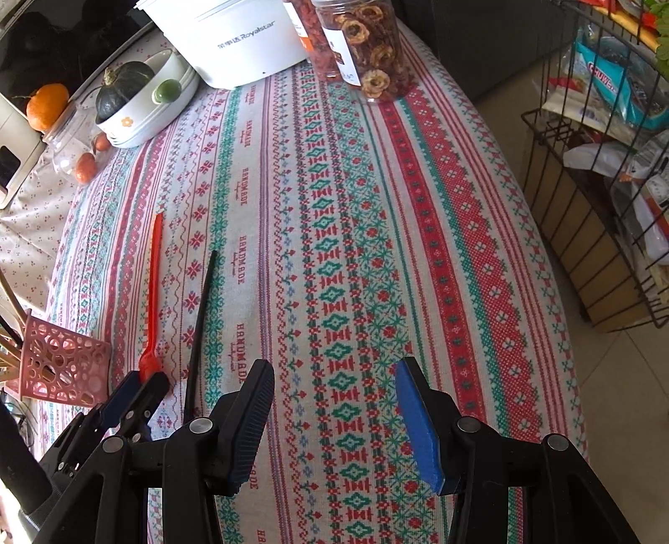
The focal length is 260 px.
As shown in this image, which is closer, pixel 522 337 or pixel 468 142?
pixel 522 337

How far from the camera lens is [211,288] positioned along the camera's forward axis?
227 millimetres

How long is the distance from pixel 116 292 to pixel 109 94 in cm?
27.9

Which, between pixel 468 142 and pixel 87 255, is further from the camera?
pixel 87 255

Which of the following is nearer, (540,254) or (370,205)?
(540,254)

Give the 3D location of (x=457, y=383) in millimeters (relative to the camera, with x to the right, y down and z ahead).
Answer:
(65, 55, 151)

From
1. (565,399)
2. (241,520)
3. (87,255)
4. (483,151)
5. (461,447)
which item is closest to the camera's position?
(461,447)

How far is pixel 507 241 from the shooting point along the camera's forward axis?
168 millimetres

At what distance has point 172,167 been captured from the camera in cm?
30.5

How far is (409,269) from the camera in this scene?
185 mm

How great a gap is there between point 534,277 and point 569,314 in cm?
34.6

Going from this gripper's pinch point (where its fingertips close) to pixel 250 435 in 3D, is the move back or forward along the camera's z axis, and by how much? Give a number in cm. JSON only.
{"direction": "back", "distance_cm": 4.6}

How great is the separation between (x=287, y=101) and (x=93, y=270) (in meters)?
0.302

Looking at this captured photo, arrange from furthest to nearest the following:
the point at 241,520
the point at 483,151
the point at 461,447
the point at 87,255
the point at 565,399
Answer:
the point at 87,255, the point at 483,151, the point at 241,520, the point at 565,399, the point at 461,447

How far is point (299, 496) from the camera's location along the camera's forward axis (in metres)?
0.153

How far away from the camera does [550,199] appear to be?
338 mm

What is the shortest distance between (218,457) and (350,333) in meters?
0.123

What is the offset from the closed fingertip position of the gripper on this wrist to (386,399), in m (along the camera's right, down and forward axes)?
(0.027, 0.029, 0.033)

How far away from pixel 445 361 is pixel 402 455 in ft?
0.186

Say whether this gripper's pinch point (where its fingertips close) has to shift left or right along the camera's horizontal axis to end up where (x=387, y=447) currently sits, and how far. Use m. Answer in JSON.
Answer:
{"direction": "right", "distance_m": 0.027}

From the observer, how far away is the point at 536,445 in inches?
2.55

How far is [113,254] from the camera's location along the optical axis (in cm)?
28.9

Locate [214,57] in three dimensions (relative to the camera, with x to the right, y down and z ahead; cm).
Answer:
(-13.7, -25.1, 26.0)

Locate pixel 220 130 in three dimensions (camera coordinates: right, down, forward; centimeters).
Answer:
(-12.9, -16.9, 29.9)

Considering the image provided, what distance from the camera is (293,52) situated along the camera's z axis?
0.270 m

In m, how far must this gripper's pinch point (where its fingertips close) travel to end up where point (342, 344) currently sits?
0.053

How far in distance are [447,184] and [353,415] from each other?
0.161 metres
